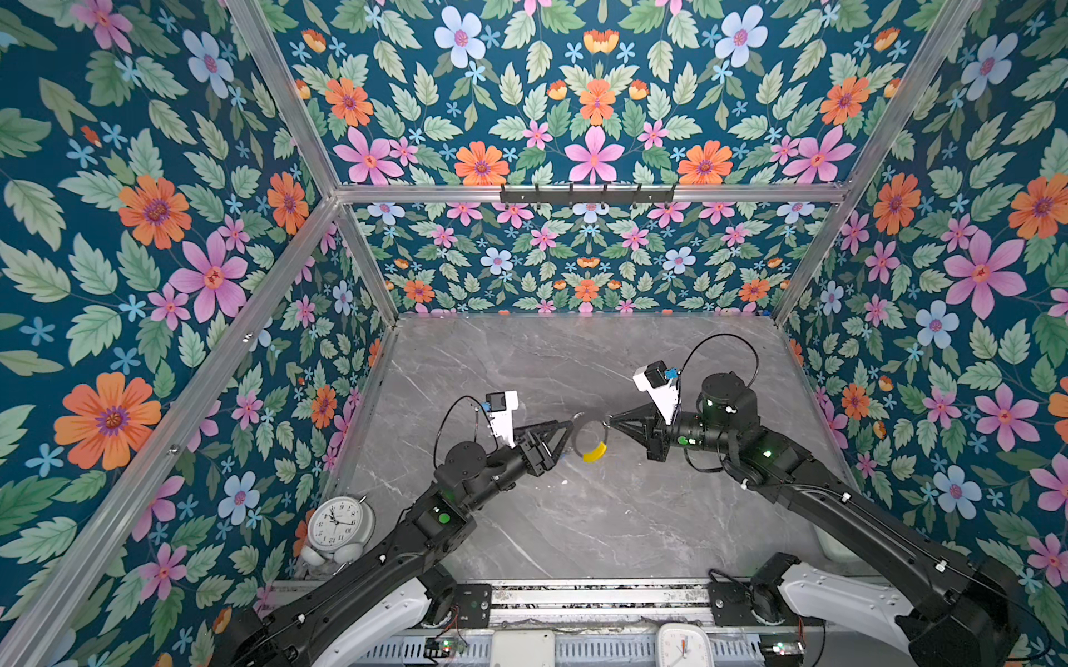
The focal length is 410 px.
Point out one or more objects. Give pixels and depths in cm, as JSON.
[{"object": "black hook rail", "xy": [538, 195], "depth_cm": 94.0}]
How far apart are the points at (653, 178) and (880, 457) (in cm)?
80.1
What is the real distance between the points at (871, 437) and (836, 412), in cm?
11.5
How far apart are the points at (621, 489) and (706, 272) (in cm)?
65.2
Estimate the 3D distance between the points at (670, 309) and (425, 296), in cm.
74.7
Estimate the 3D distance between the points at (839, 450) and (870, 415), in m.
0.13
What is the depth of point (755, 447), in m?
0.56
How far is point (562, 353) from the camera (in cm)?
114.4
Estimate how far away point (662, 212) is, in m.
1.02
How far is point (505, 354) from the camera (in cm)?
114.2
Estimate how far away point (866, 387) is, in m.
0.93
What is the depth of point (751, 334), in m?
1.19
